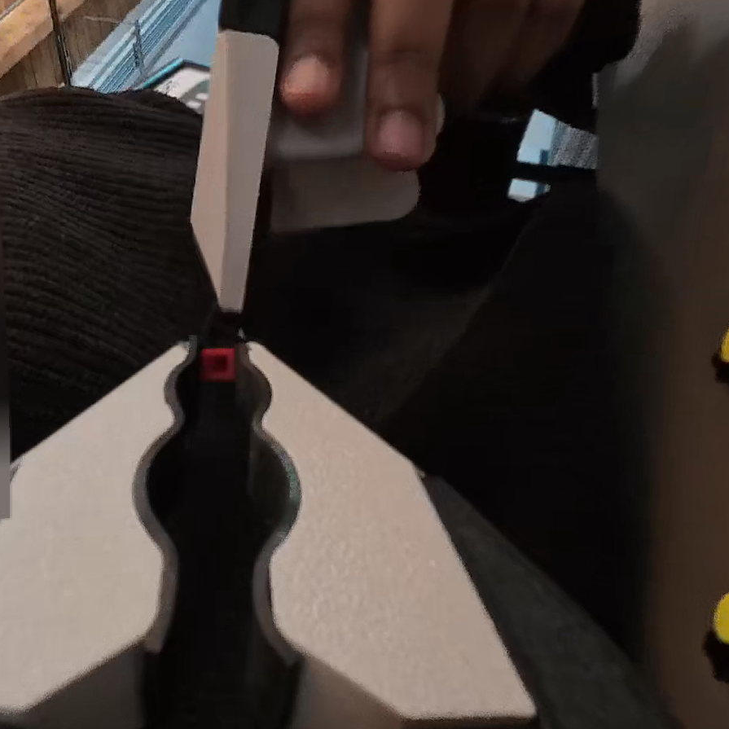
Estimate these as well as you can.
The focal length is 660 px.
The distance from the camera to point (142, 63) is 4657 millimetres.
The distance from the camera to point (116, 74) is 4467 millimetres.
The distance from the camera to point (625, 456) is 195 millimetres.
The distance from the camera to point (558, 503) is 164 millimetres.
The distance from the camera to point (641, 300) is 223 millimetres.
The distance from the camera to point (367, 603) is 75 millimetres.
